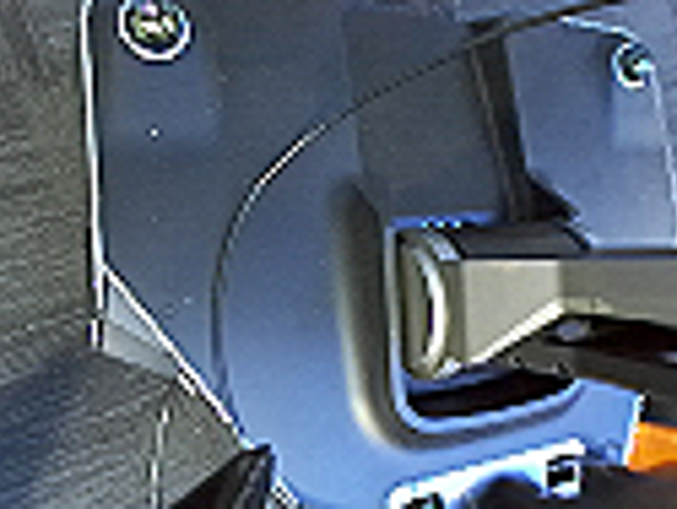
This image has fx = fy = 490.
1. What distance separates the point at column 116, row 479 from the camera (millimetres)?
About 666 millimetres
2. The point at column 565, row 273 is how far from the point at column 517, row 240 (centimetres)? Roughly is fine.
About 7 centimetres
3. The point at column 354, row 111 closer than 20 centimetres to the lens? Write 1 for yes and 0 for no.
0
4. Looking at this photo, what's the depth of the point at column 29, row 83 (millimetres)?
About 621 millimetres
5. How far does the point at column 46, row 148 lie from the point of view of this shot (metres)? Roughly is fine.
About 0.63 metres
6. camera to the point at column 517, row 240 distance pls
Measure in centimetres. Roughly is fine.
About 39 centimetres
